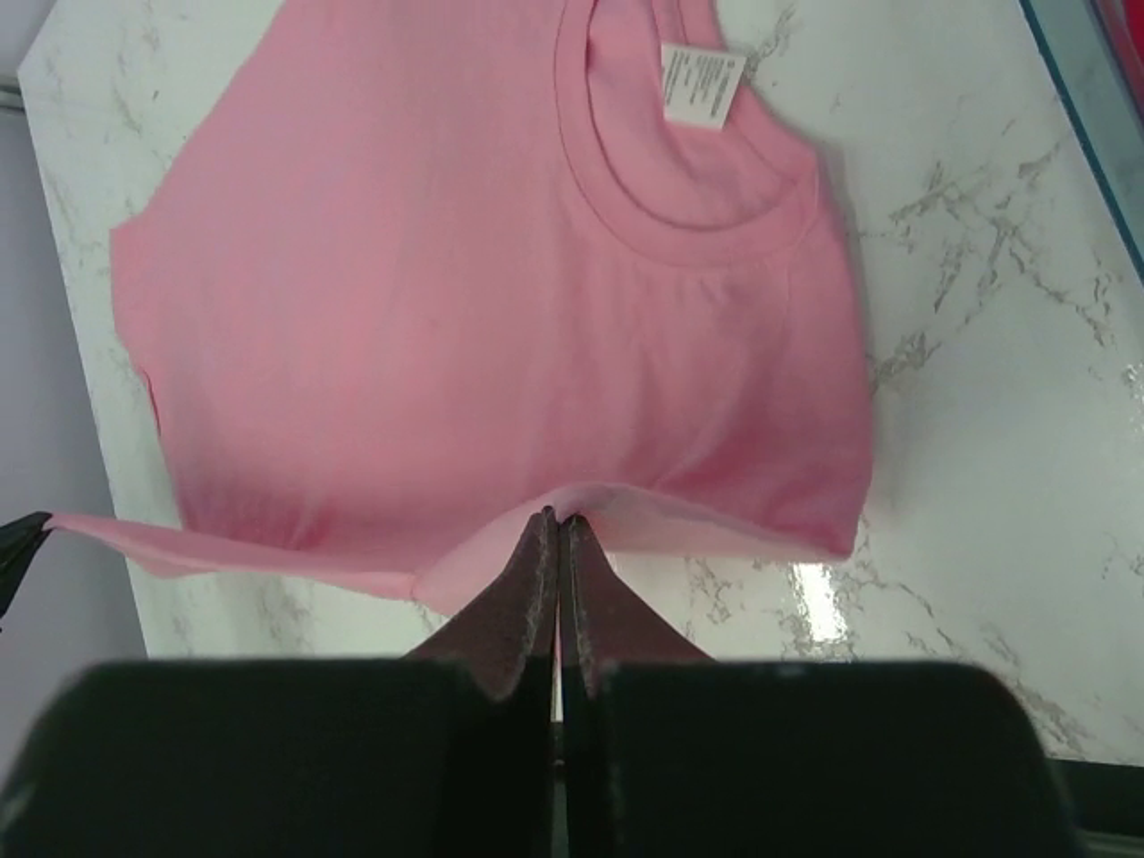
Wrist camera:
Measured across, the white tag comes to 3 cm.
